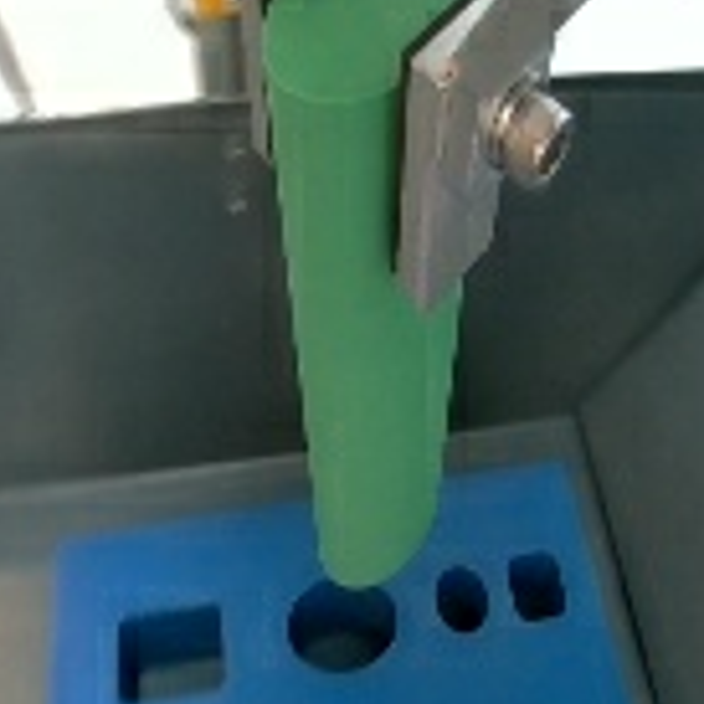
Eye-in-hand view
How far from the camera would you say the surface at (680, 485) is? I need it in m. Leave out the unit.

0.386

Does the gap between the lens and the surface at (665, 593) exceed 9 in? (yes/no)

yes

